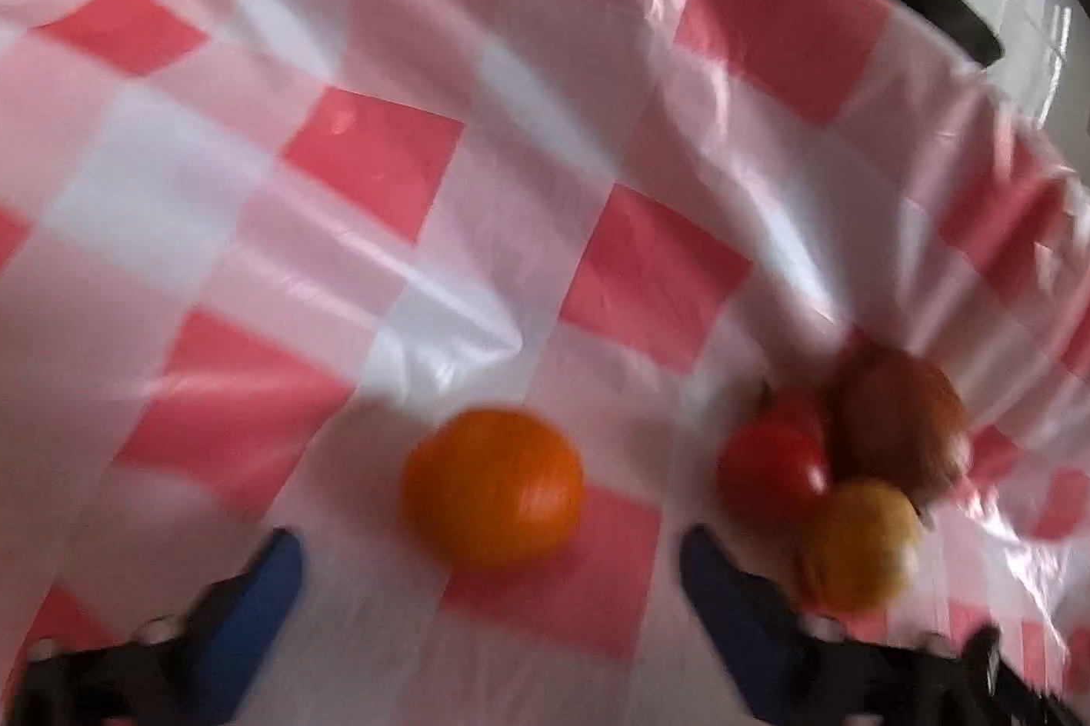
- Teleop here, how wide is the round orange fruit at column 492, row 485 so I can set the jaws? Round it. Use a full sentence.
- The width of the round orange fruit at column 492, row 485 is 0.05 meters.
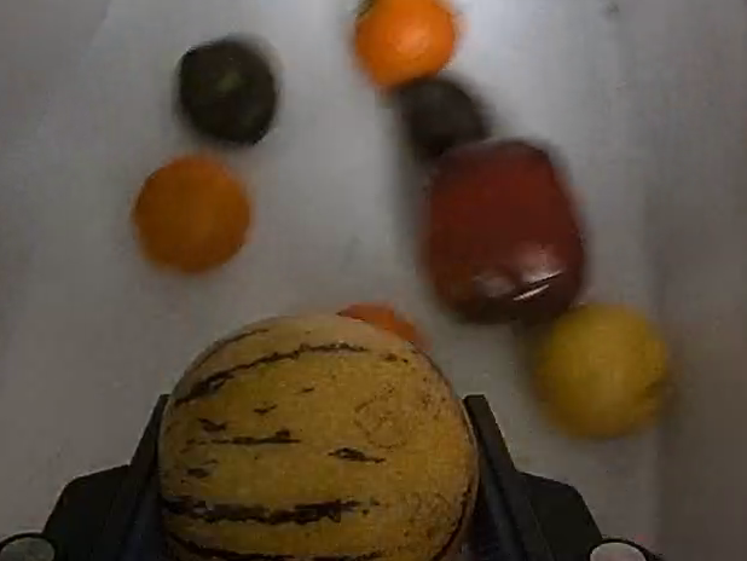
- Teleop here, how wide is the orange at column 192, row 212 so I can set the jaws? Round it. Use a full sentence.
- The width of the orange at column 192, row 212 is 0.04 meters.
